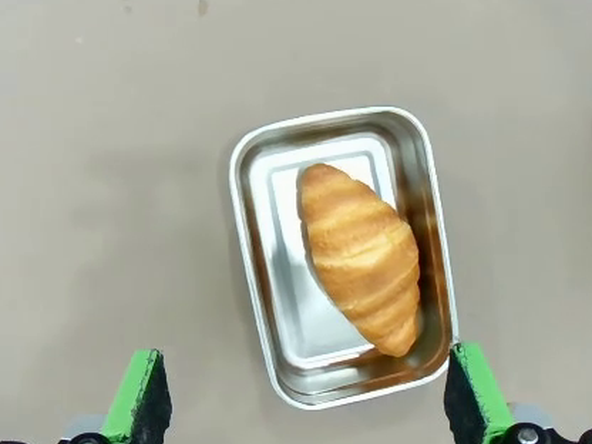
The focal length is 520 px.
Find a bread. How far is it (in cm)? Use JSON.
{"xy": [362, 245], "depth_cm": 32.2}
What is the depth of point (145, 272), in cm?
36.1
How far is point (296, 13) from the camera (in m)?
0.356
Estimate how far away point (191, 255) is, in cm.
36.3
